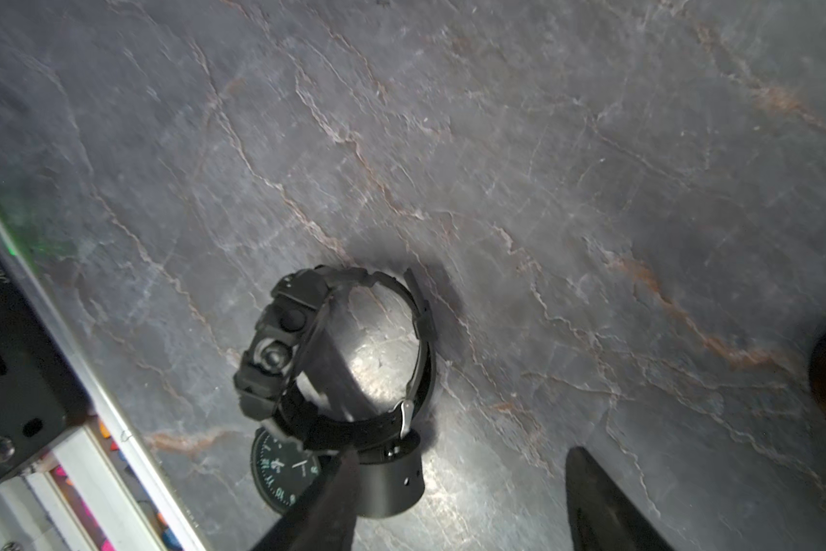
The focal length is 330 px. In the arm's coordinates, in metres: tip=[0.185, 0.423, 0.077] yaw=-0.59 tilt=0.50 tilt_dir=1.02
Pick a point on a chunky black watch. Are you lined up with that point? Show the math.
Chunky black watch: at (300, 435)
Spot straight below the gripper: (463, 401)
Offset right in the image ~ -0.063 m
Offset up in the image ~ -0.003 m
Image right, in the arm's axes = (cos(yaw), sin(yaw)) = (cos(-0.59), sin(-0.59)) = (0.831, -0.556)
Image up, in the arm's axes = (-sin(yaw), cos(yaw)) = (0.556, 0.831)
Move = offset right * image right + offset up * image up = -0.063 * (0.831, -0.556) + (-0.003) * (0.556, 0.831) = (-0.054, 0.033) m
Target = tip + move = (0.185, 0.423) + (-0.054, 0.033) = (0.131, 0.456) m
Distance to move = sqrt((-0.054)**2 + 0.033**2) = 0.063 m
Lined up (within 0.02 m)? 0.063 >= 0.02, so no
